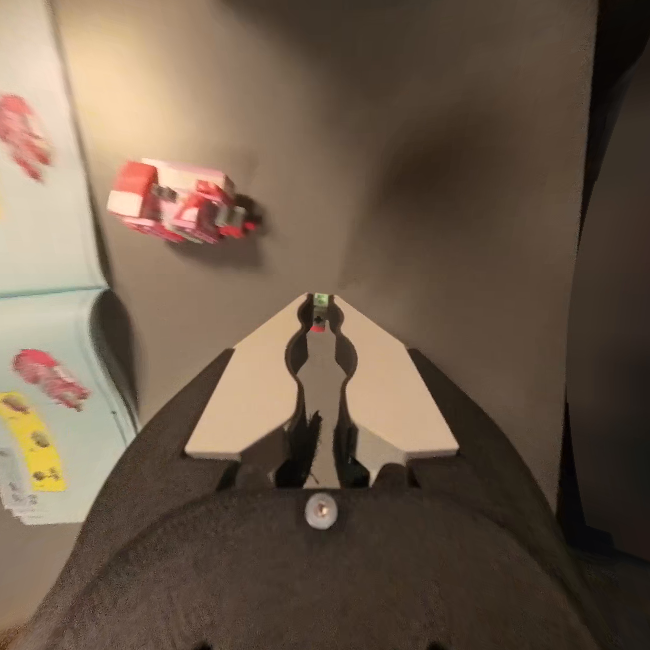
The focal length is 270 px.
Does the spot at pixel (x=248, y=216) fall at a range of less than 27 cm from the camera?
Yes.
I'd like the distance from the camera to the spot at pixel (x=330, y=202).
17.6 cm.
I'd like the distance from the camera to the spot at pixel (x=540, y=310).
17.9 cm.
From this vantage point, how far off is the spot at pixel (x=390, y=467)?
6.0 cm.
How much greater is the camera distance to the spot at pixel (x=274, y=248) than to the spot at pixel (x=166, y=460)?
12.1 cm.
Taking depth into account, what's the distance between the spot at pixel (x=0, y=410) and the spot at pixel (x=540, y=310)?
38.9 cm.
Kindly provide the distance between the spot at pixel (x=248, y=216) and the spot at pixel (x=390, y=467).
17.1 cm.
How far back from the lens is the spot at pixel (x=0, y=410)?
20.2 cm.
